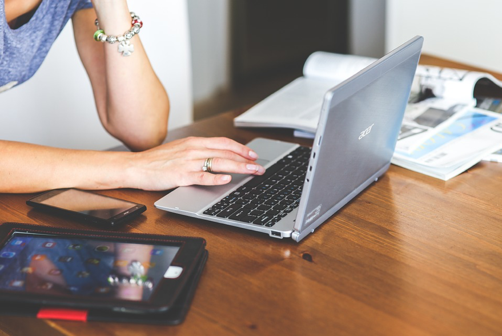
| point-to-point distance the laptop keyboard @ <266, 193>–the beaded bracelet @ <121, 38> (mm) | 330 |
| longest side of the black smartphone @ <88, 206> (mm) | 136 |
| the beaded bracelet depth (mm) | 1140 |
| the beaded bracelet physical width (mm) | 62 |
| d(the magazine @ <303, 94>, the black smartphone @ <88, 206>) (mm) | 469 |
